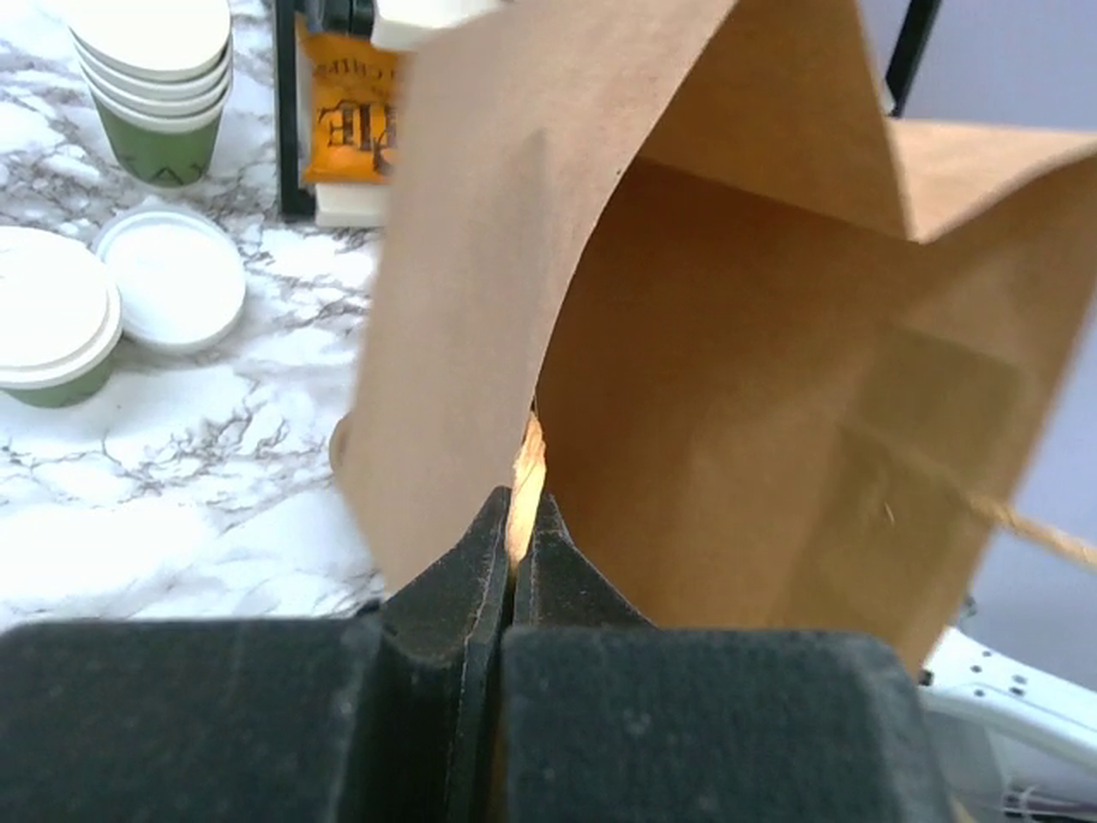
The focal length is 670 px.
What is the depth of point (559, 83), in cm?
13.3
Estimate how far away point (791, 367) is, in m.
0.23
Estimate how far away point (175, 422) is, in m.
0.48
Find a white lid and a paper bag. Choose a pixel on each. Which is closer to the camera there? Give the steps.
White lid: pixel (177, 266), depth: about 45.3 cm
Paper bag: pixel (785, 309), depth: about 22.8 cm
Depths: 22.8 < 45.3
Closer: paper bag
